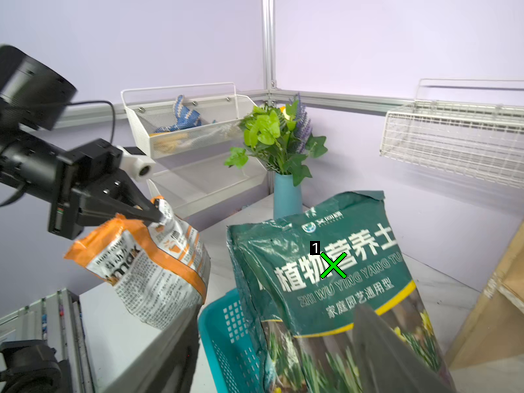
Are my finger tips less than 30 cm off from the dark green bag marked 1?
yes

